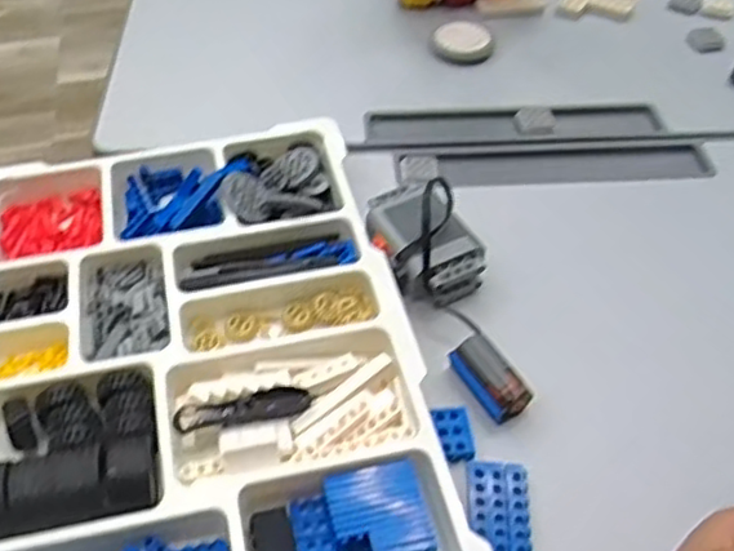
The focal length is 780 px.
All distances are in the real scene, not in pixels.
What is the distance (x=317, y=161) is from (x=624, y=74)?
30.5 centimetres

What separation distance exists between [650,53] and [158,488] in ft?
1.809

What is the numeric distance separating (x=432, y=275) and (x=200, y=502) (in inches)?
7.90

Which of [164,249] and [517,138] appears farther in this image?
[517,138]

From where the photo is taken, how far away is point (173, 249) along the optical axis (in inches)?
19.96

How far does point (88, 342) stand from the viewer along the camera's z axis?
46.5 centimetres

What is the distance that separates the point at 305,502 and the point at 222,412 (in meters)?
0.067

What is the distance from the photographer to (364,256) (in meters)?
0.513

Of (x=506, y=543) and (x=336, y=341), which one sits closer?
(x=506, y=543)

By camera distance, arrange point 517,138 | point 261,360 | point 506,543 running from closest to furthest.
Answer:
1. point 506,543
2. point 261,360
3. point 517,138

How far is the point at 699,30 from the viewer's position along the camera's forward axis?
70.9 centimetres

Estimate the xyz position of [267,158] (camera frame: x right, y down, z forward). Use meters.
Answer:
(-0.075, -0.088, 0.577)

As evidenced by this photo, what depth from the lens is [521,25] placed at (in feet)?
2.426

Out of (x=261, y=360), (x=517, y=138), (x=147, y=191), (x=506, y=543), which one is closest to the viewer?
(x=506, y=543)

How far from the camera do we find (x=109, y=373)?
1.480ft

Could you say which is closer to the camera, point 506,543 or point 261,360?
point 506,543

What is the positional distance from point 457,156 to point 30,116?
49.08 inches

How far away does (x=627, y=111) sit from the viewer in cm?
65.5

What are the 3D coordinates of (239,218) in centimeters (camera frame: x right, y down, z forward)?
(-8.7, -3.9, 52.7)

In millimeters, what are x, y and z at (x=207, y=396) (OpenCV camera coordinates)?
(-92, 69, 449)

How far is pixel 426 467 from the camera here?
42.5 cm

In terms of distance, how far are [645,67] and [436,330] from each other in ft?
1.129

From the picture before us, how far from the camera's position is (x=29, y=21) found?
1.763 m
